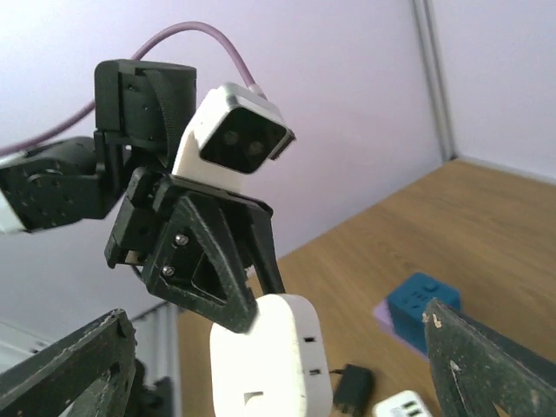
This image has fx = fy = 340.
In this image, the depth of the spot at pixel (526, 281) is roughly 44.2 centimeters.
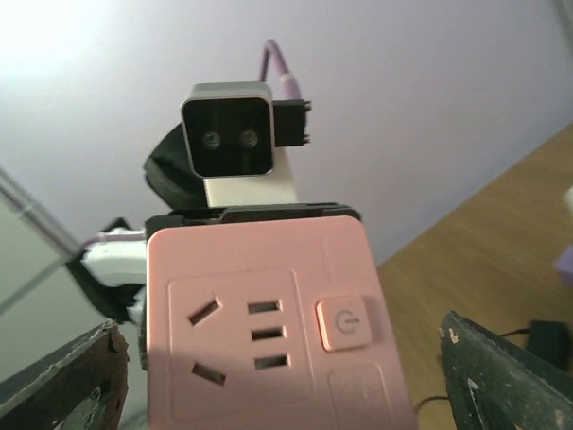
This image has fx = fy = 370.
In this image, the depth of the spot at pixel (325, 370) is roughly 8.6 centimeters.
